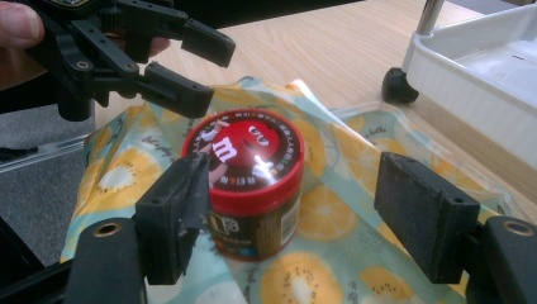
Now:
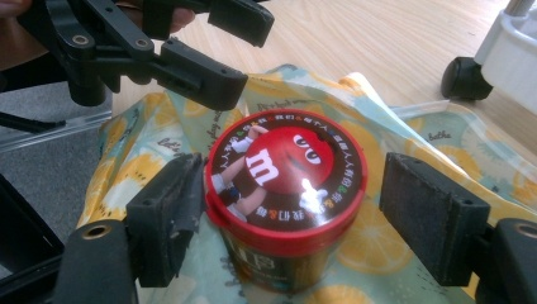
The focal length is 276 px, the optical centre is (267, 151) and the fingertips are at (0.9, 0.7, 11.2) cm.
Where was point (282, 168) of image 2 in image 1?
[240, 149]
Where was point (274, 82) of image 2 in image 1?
[235, 91]
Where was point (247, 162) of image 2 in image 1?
[213, 147]
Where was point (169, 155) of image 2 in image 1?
[151, 148]
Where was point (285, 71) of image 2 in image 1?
[244, 81]
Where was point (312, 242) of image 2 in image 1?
[263, 200]
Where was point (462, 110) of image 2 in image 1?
[391, 108]
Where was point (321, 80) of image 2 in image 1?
[270, 86]
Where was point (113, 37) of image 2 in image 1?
[106, 62]
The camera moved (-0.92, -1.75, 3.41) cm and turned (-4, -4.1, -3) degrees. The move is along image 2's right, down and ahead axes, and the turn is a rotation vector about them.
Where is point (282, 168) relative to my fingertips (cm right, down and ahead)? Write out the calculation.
Match in image 1: (240, 149)
Lens distortion: small
With the camera's turn undone = (240, 149) rotated by (4, 4.1, 3) degrees = (260, 129)
Parallax in y = 129 - 168 = -39 px
Pixels from centre = 129 - 151 = -22 px
Depth = (focal length * move down - pixels from centre * move ahead) / parallax = (276 * (-1.75) - (-22) * 3.41) / (-39) = (-483 - (-75.02)) / (-39) = -407.98 / (-39) = 10.5 cm
Right of the camera = (x - centre x) * depth / focal length = (282 - 267) * 10.5 / 276 = 0.6 cm
Down from the camera = (y - centre y) * depth / focal length = (168 - 151) * 10.5 / 276 = 0.6 cm
From the fingertips = (right, down, depth) - fingertips = (0.6, 0.6, 10.5) - (0.9, 0.7, 11.2) = (-0.3, -0.1, -0.7) cm
Between the fingers? yes
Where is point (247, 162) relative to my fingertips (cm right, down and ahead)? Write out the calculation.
Match in image 1: (213, 147)
Lens distortion: small
With the camera's turn undone = (213, 147) rotated by (4, 4.1, 3) degrees = (234, 126)
Parallax in y = 126 - 162 = -36 px
Pixels from centre = 126 - 151 = -25 px
Depth = (focal length * move down - pixels from centre * move ahead) / parallax = (276 * (-1.75) - (-25) * 3.41) / (-36) = (-483 - (-85.25)) / (-36) = -397.75 / (-36) = 11.0 cm
Right of the camera = (x - centre x) * depth / focal length = (247 - 267) * 11.0 / 276 = -0.8 cm
Down from the camera = (y - centre y) * depth / focal length = (162 - 151) * 11.0 / 276 = 0.4 cm
From the fingertips = (right, down, depth) - fingertips = (-0.8, 0.4, 11.0) - (0.9, 0.7, 11.2) = (-1.7, -0.3, -0.2) cm
Between the fingers? yes
